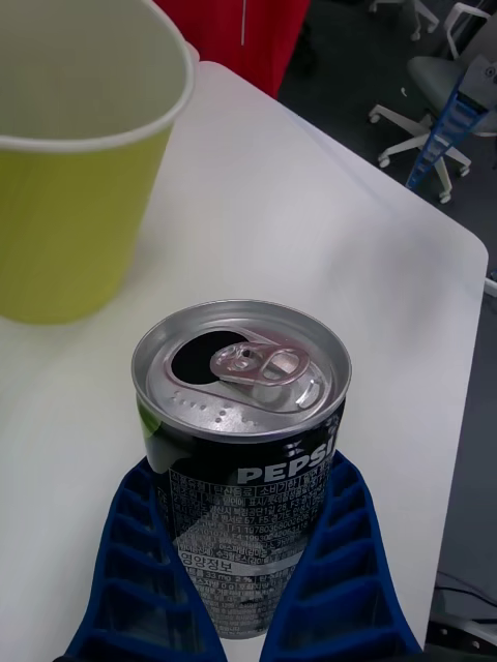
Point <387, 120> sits 239.4 cm from the camera.
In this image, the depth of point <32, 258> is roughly 28.2 cm.
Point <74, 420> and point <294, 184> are 45.3 cm apart.
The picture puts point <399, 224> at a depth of 65.1 cm.
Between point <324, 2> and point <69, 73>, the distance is 339.6 cm.
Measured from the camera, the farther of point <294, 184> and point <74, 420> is point <294, 184>.
